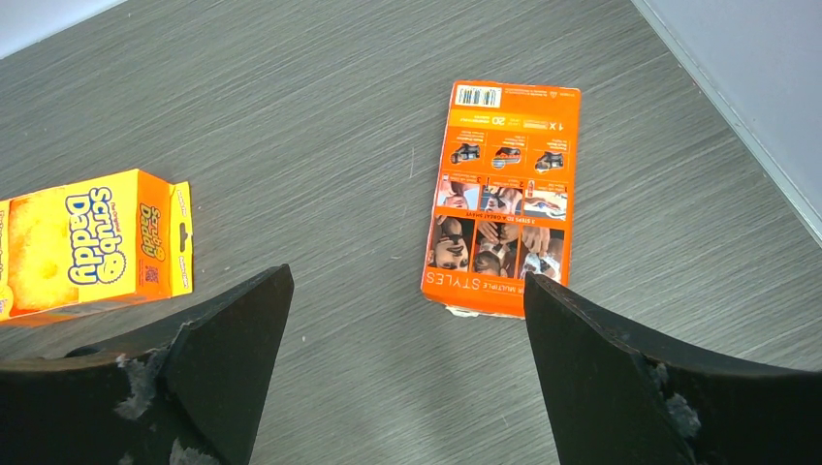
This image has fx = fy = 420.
To reach the orange printed box seen at x=503, y=198, the hand has to go right.
Projected onto the approach axis, the distance from the fingertips to the orange printed box seen at x=503, y=198 comes to 0.14 m.
Only counting the approach direction, the Scrub Daddy box seen at x=95, y=234 is forward of the fingertip plane by 0.12 m.
Centering the tool tip on the Scrub Daddy box seen at x=95, y=234 calls for a sideways translation of 0.25 m to the left.
